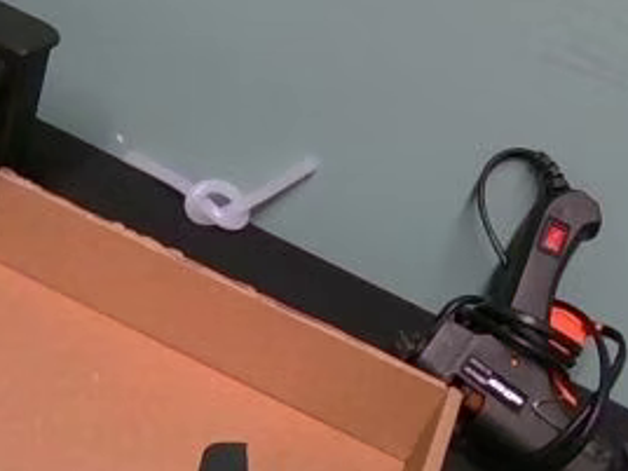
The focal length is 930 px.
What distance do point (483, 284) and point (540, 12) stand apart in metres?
0.129

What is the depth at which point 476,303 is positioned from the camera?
14.67 inches

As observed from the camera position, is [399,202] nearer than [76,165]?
Yes

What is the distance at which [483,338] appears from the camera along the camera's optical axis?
357mm

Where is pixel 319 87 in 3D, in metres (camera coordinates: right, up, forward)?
(0.003, 0.067, 0.419)

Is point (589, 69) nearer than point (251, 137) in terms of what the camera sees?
Yes

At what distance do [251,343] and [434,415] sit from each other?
7.4cm

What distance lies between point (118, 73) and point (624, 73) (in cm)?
24.3

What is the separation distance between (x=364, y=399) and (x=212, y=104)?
173 mm

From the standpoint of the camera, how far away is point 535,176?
1.293 ft

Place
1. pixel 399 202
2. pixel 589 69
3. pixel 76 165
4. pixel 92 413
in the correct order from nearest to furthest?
pixel 92 413 → pixel 589 69 → pixel 399 202 → pixel 76 165

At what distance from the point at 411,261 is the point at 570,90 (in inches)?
4.45

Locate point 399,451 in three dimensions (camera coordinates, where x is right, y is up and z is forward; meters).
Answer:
(0.033, -0.081, 0.350)

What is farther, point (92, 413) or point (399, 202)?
point (399, 202)

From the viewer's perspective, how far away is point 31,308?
364 mm

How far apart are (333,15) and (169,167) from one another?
0.123 m

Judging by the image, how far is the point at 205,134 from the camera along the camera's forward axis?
0.455m

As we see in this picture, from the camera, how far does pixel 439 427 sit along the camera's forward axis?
1.032 feet

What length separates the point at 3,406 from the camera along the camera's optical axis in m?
0.318

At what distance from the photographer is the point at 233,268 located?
424 mm

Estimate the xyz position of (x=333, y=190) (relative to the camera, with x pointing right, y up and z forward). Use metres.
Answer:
(0.010, 0.021, 0.438)

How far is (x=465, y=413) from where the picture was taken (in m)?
0.355

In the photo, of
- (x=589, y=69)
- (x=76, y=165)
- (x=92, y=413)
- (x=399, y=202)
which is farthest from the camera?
(x=76, y=165)
